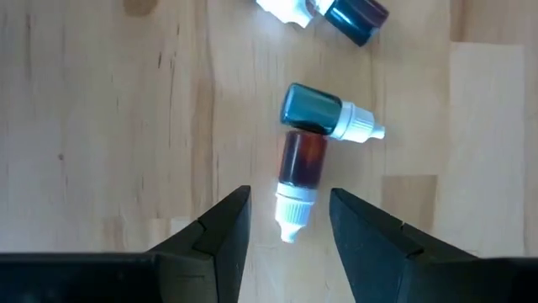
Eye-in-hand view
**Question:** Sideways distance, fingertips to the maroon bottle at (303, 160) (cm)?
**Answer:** 0.4 centimetres right

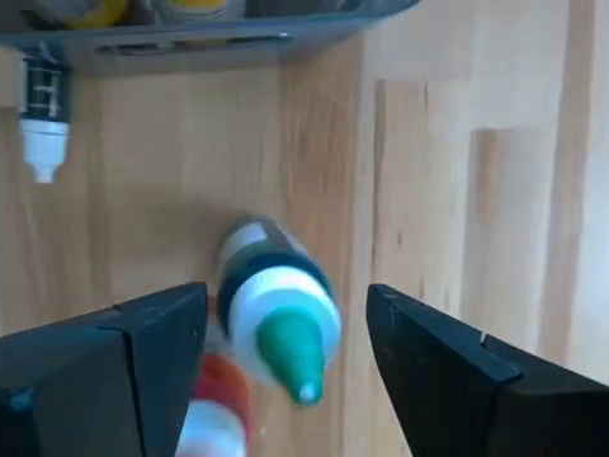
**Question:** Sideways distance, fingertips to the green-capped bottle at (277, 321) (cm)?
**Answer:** 0.5 centimetres left

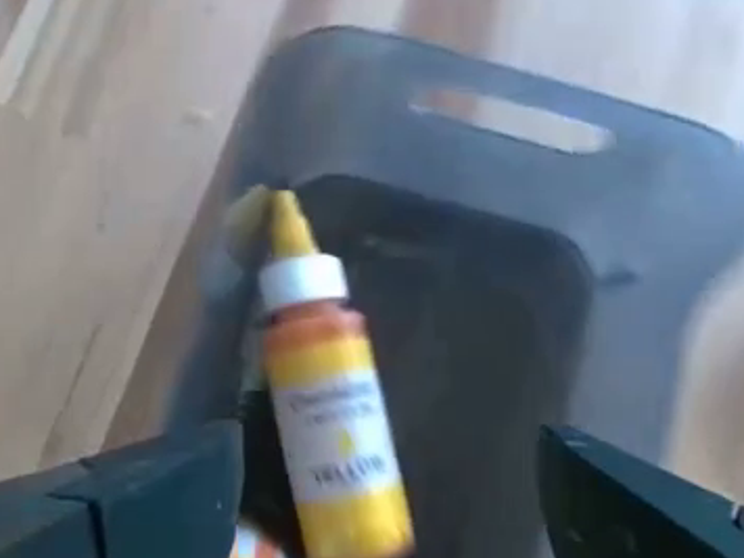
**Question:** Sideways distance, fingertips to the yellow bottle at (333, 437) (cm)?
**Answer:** 1.1 centimetres left

